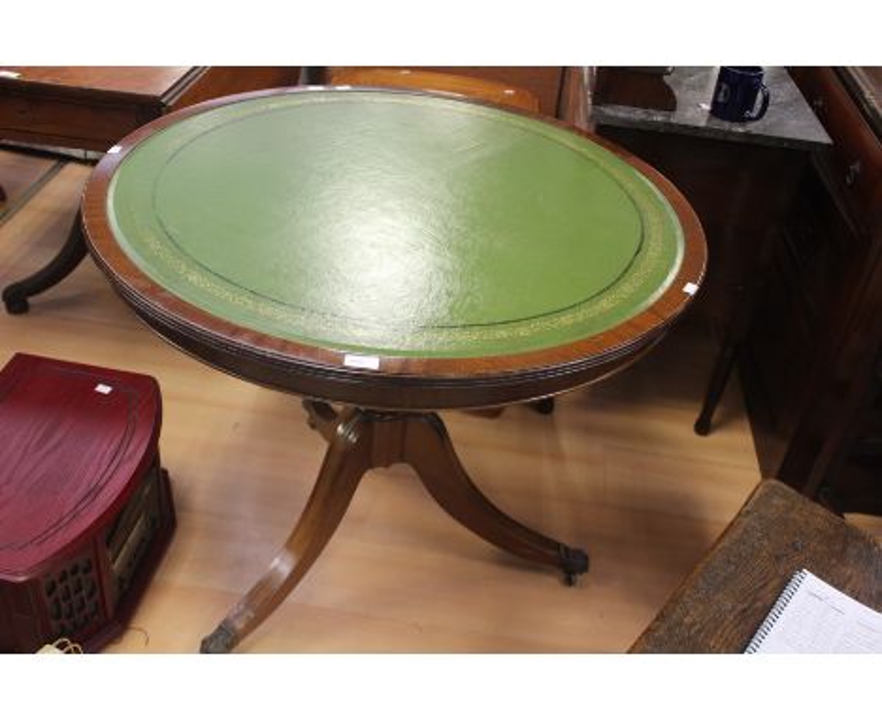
[request] What's the distance from my viewpoint to the blue ceramic mug, in metres? No need to be exact.
[reply] 2.2 m
